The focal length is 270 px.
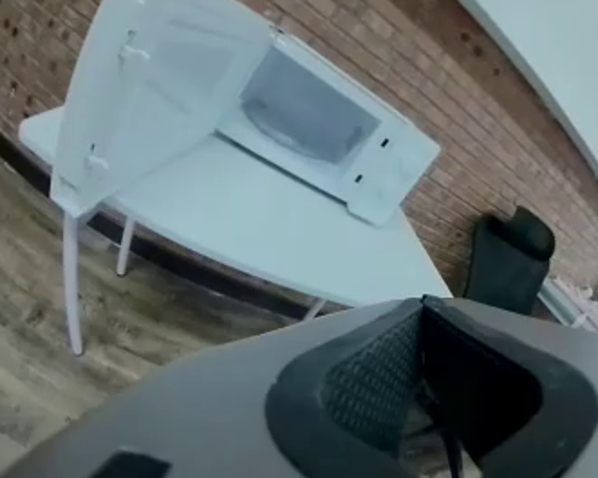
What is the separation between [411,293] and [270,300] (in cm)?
97.1

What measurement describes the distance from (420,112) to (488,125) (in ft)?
1.04

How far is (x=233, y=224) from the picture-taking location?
17.69 inches

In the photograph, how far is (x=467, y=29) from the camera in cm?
62.1

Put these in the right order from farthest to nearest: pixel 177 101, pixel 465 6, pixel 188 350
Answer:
pixel 188 350 > pixel 465 6 > pixel 177 101

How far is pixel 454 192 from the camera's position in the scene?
3.341ft

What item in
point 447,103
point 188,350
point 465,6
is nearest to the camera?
point 465,6

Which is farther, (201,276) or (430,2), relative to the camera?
(201,276)

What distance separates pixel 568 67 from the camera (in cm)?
51.9

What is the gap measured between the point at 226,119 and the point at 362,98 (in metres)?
0.32

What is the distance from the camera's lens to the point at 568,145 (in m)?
0.82

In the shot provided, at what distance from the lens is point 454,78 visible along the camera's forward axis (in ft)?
2.41

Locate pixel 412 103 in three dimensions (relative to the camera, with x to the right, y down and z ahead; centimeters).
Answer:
(37.5, -46.9, 81.3)

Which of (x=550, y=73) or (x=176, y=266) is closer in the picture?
(x=550, y=73)

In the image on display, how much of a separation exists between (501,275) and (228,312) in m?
1.23

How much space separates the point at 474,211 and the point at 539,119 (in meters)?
0.53

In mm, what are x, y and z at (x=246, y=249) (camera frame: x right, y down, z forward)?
(-75, 16, 424)

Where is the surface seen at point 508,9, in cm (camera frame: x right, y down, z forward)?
(59.4, -69.9, 46.5)

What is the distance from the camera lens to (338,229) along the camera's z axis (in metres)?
0.60

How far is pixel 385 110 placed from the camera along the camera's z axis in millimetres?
533

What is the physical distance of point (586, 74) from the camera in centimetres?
51.3

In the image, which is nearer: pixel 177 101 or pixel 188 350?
pixel 177 101

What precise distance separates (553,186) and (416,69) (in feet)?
3.27
